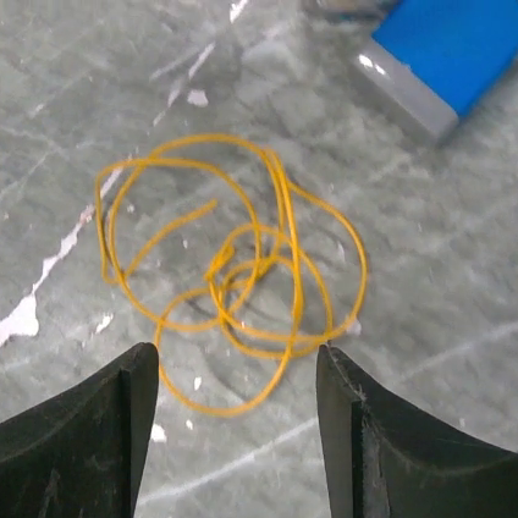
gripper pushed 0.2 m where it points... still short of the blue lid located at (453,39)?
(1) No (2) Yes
1

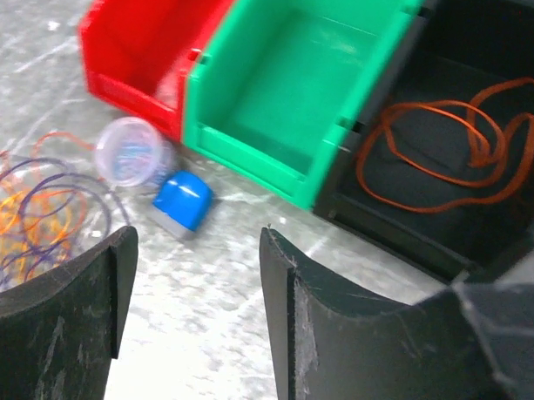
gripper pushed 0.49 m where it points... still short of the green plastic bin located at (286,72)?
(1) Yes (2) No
2

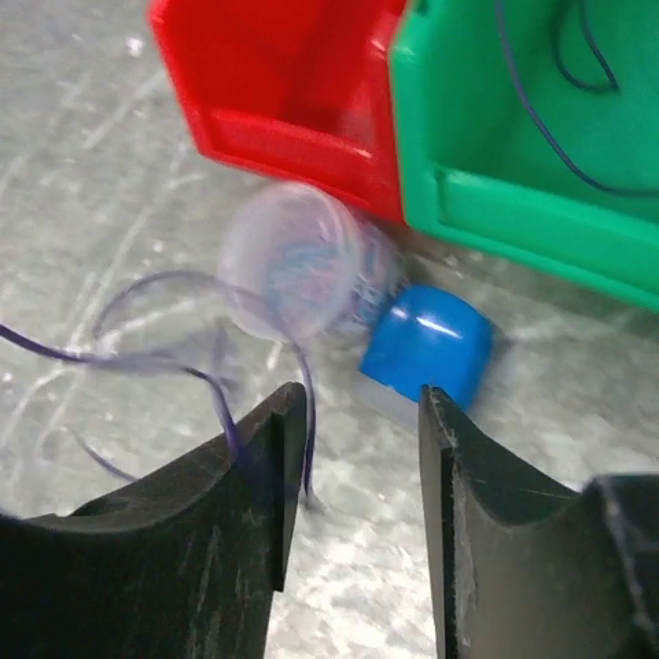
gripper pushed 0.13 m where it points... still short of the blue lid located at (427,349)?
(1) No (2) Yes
1

